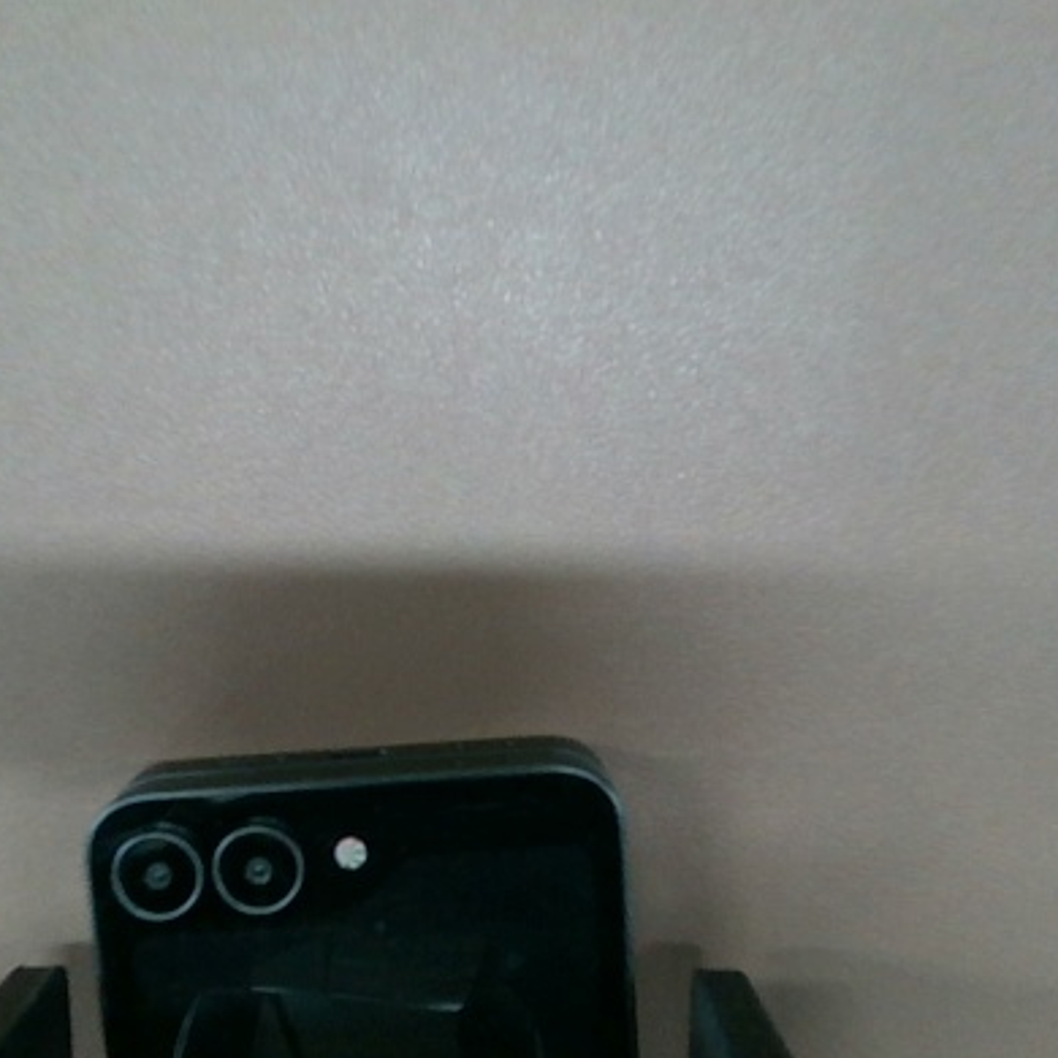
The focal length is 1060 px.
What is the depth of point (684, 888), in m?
0.149
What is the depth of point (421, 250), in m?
0.137
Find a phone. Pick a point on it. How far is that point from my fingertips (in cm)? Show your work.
Where the fingertips would meet: at (381, 995), depth: about 16.4 cm
Phone: at (364, 958), depth: about 12.9 cm
Ahead = object depth - fingertip depth = 12.9 - 16.4 = -3.5 cm
Right of the fingertips: about 0.0 cm
Down from the fingertips: about -1.8 cm
Straight-line distance = sqrt(ahead^2 + right^2 + down^2) = sqrt((-3.5)^2 + 0.0^2 + (-1.8)^2) = 3.9 cm
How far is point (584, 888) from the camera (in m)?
0.128
